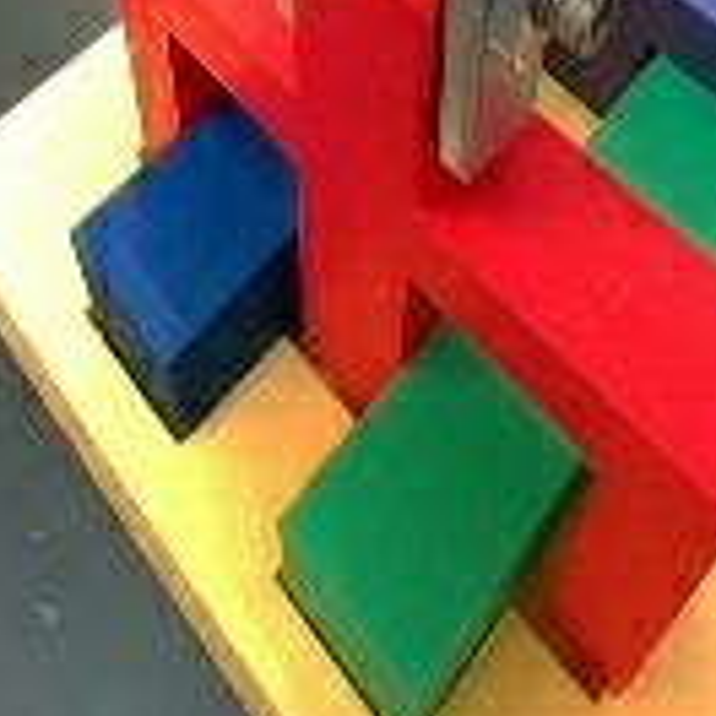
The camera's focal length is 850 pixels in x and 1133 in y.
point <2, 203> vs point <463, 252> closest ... point <463, 252>
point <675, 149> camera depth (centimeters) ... 20.4
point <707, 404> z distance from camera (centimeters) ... 13.0
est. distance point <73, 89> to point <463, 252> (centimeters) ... 15.2
